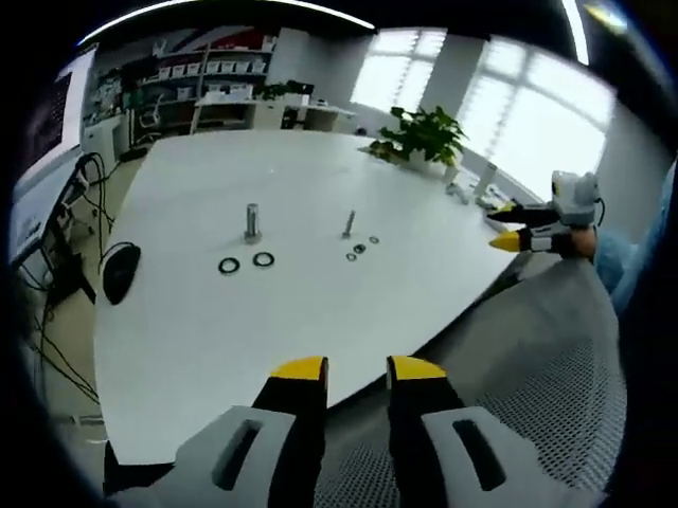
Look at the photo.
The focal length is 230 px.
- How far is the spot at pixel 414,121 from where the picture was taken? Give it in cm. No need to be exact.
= 95
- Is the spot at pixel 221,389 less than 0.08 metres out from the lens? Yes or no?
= no
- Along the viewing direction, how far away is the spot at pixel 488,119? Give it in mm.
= 2041
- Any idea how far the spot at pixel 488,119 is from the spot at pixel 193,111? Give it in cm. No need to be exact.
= 570
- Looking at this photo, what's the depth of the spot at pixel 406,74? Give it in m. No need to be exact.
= 2.78
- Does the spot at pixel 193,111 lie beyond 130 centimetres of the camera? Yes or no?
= yes
